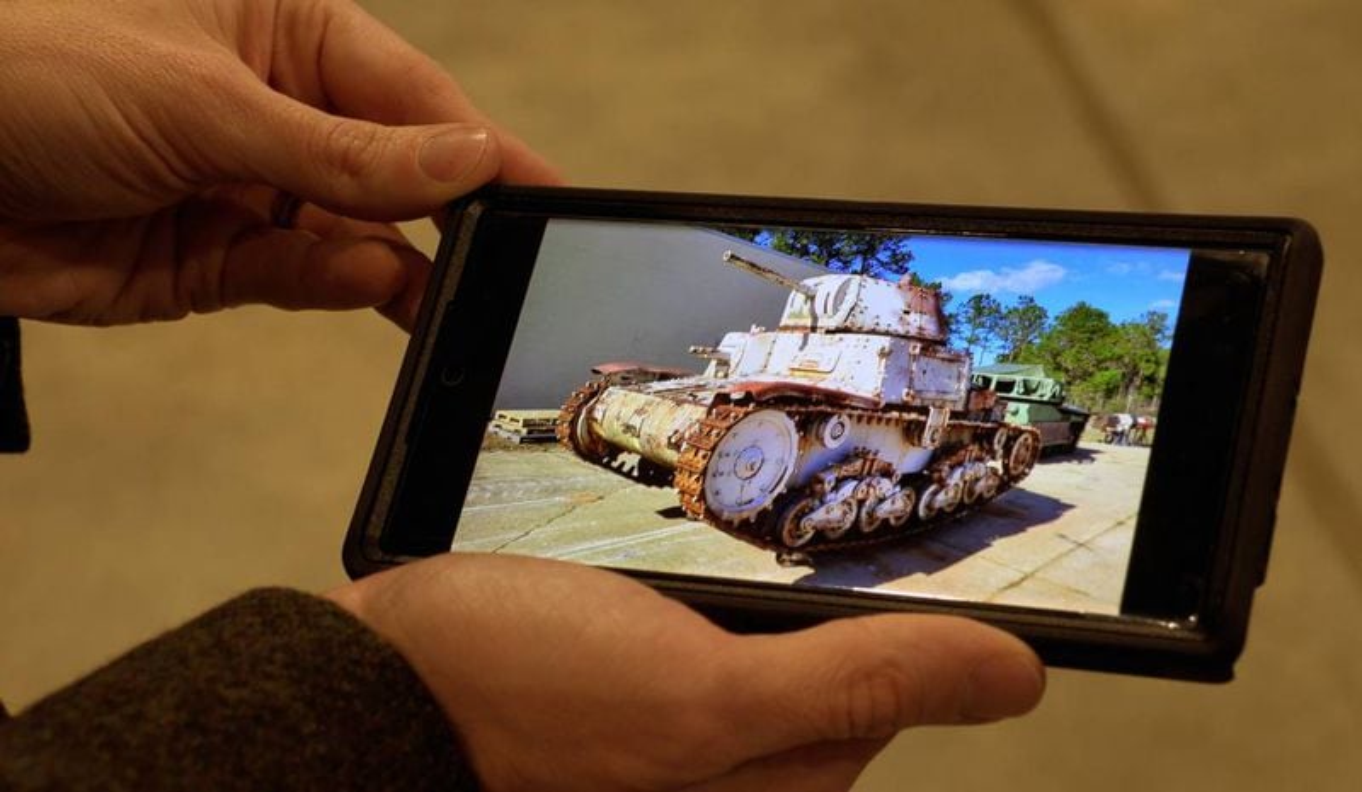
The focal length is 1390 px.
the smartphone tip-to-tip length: 156 mm
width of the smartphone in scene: 71 mm
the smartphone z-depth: 249 mm
